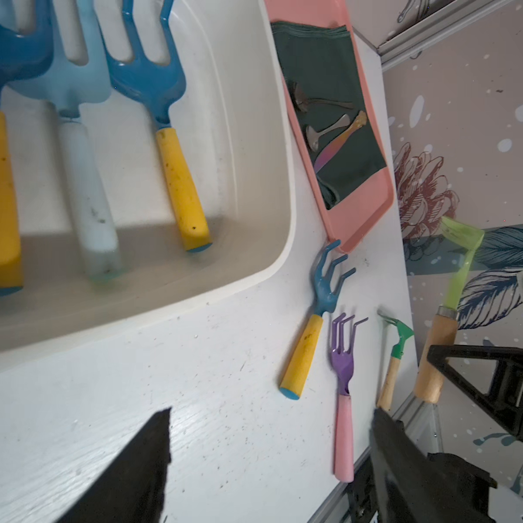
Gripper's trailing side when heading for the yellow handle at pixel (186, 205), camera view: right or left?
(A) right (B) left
(A) right
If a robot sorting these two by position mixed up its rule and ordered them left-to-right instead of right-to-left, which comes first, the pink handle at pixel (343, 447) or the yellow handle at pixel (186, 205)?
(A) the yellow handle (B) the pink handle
(A) the yellow handle
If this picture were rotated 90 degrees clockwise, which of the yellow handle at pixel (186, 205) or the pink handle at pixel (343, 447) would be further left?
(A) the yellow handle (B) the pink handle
(B) the pink handle
